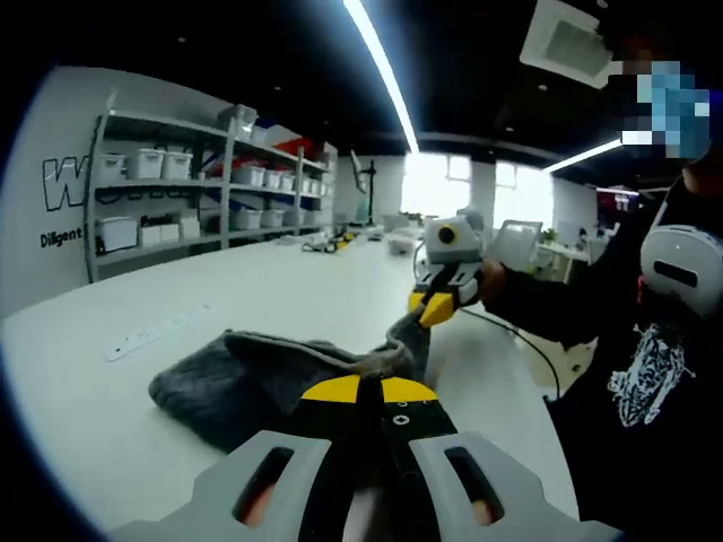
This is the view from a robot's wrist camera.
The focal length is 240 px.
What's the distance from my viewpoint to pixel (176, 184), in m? The estimated depth of pixel (176, 184) from the camera is 1.52 m.
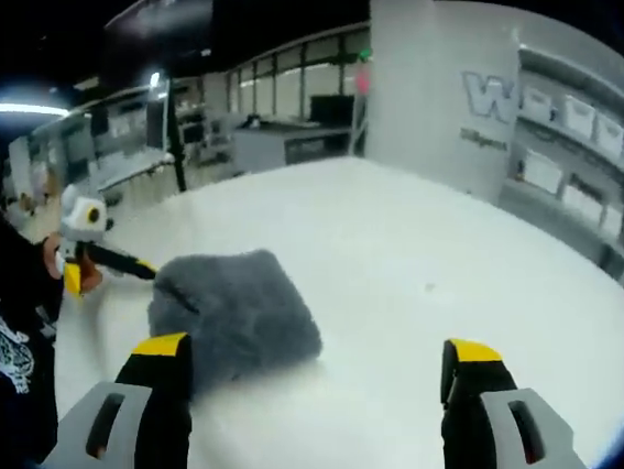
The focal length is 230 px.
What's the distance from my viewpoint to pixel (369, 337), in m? The estimated depth of pixel (369, 337) from the camera is 0.26 m.
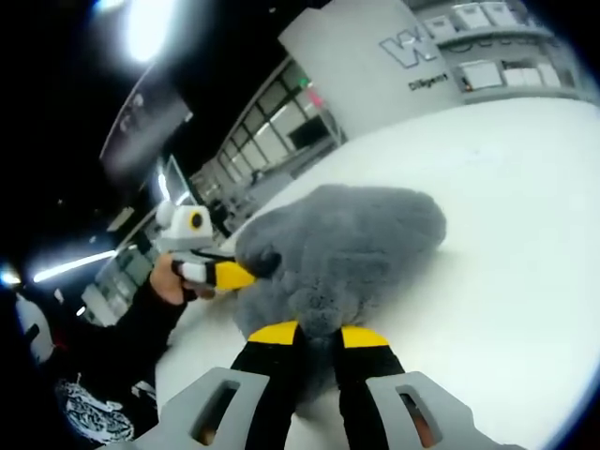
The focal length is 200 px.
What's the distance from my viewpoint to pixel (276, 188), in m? The estimated depth of pixel (276, 188) from the camera is 2.41 m.
